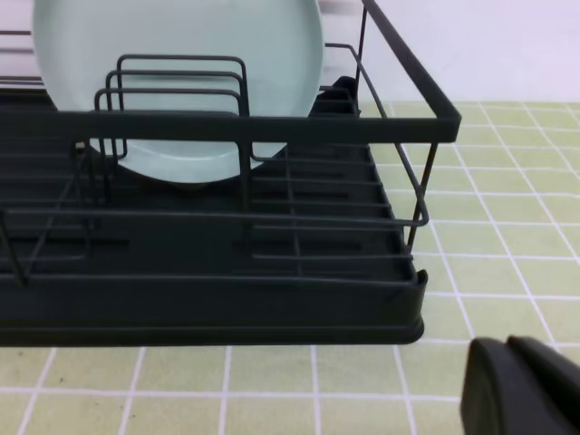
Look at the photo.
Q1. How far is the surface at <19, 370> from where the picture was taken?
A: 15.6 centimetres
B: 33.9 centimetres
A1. B

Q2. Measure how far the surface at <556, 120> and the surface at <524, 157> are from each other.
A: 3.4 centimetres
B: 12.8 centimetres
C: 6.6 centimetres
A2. B

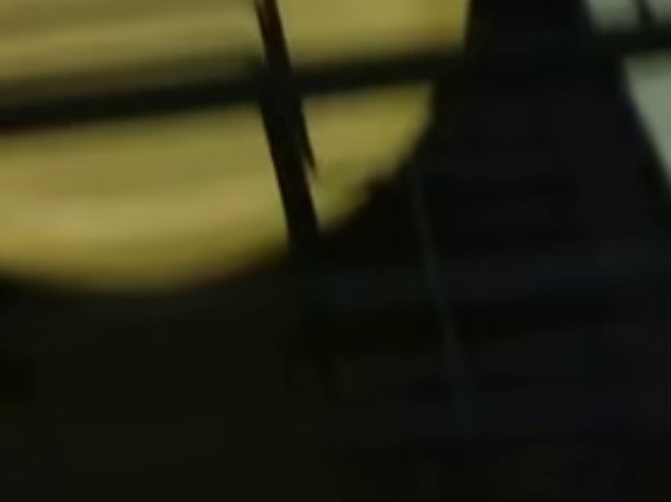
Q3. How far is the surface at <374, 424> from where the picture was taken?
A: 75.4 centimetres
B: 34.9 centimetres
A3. B

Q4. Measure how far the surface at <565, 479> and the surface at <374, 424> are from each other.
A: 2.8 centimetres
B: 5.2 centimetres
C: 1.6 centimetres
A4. B

